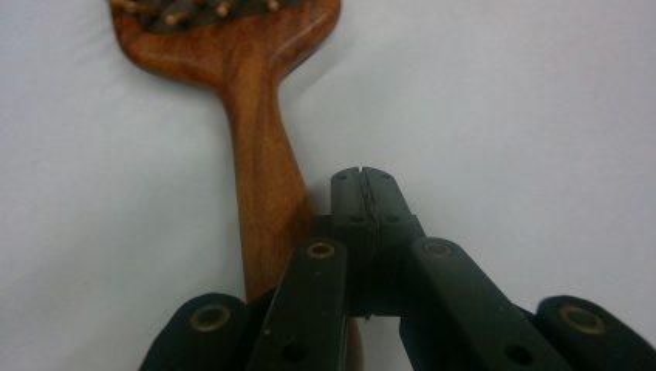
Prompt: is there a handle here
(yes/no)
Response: Yes

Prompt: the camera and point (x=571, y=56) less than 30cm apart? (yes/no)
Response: Yes

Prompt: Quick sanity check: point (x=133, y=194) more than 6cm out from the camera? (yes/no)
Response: Yes

